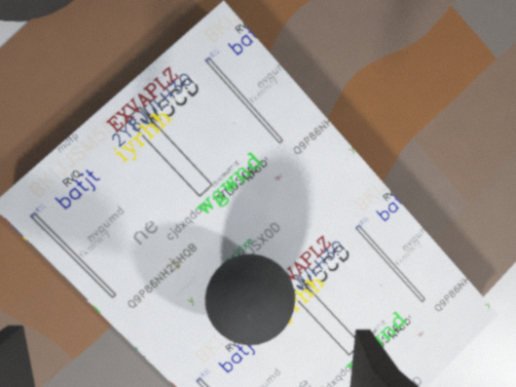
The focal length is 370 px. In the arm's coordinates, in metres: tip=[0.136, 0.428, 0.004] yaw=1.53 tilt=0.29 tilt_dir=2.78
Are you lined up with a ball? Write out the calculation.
Ball: pixel (249, 299)
Where the gripper would land: (206, 311)
Error right in the picture ≈ 0.018 m
Error up in the picture ≈ 0.013 m
Picture right, in the arm's axes = (cos(yaw), sin(yaw)) = (cos(1.53), sin(1.53)) = (0.041, 0.999)
Picture up, in the arm's axes = (-sin(yaw), cos(yaw)) = (-0.999, 0.041)
Move = error right × picture right + error up × picture up = 0.018 × (0.041, 0.999) + 0.013 × (-0.999, 0.041) = (-0.012, 0.019) m
New position = tip + move = (0.136, 0.428) + (-0.012, 0.019) = (0.124, 0.447) m
Distance to move = √((-0.012)² + 0.019²) = 0.022 m
Lined up (within 0.02 m)? 0.022 ≥ 0.02, so no
